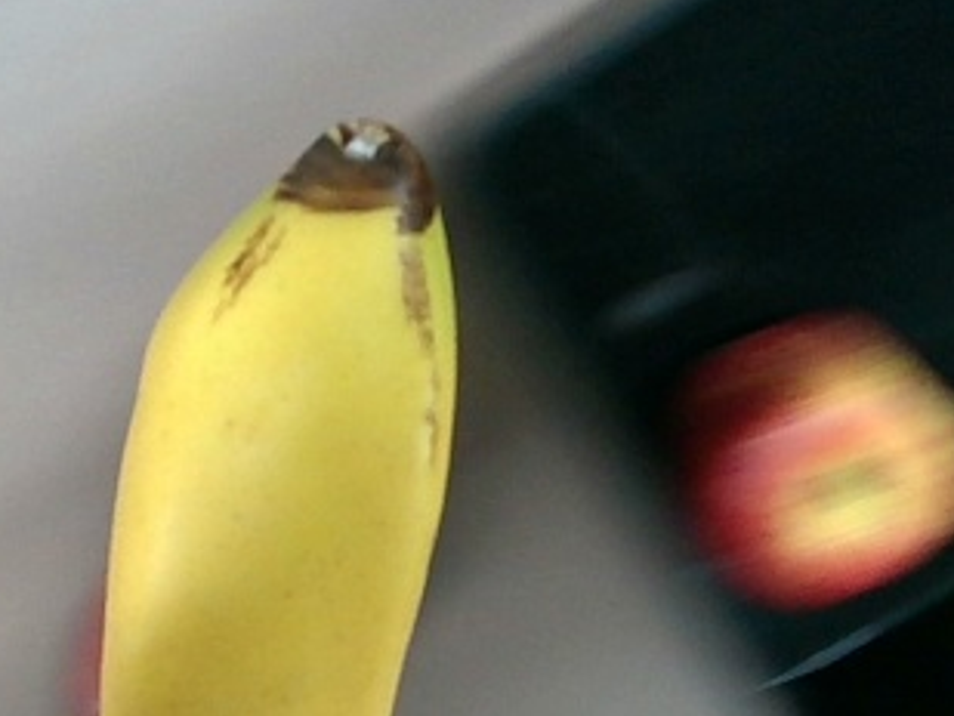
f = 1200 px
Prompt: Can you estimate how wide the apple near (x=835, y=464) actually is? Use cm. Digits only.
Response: 7.4

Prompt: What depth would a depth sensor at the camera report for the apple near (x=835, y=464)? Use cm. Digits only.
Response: 30.5

